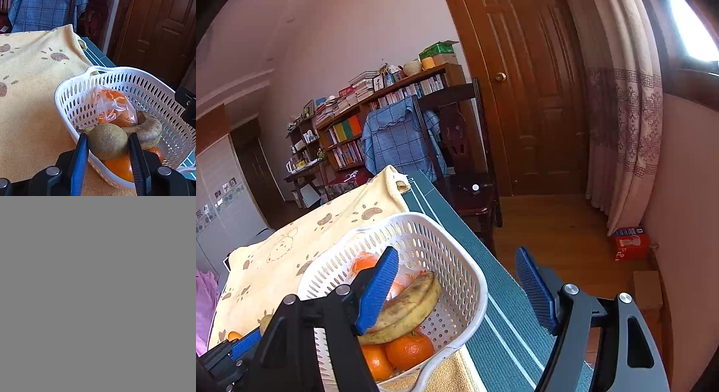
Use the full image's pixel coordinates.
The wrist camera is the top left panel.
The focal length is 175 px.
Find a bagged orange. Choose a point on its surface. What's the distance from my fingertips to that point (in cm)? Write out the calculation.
Where the fingertips would meet: at (108, 138), depth ≈ 13.1 cm
Bagged orange: at (115, 109), depth ≈ 20.2 cm
Forward = object depth - fingertip depth = 20.2 - 13.1 = 7.1 cm
Right of the fingertips ≈ 0.9 cm
Down from the fingertips ≈ -1.6 cm
Straight-line distance = √(forward² + right² + down²) = √(7.1² + 0.9² + (-1.6)²) = 7.3 cm
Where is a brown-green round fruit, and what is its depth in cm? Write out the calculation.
Position in the image: (108, 141)
Opposite edges: (106, 123), (109, 160)
Span in the image = √((109 - 106)² + (160 - 123)²) = 37 px
Real span ≈ 2.5 cm
Depth = focal length · real span / span in the image = 175 · 2.5 / 37 = 11.8 cm
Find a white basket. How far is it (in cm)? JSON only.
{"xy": [70, 104], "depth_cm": 22.4}
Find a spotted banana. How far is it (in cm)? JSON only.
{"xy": [148, 129], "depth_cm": 18.5}
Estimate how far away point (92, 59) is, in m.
0.44
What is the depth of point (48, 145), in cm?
20.8
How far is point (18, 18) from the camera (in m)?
1.16
